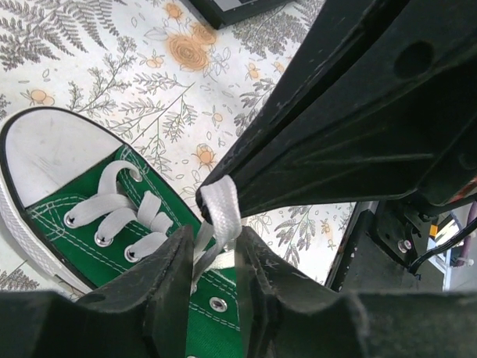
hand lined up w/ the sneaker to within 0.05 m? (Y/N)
N

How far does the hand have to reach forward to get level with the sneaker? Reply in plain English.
Along the tool axis, the sneaker sits beyond the tool tip by 0.049 m.

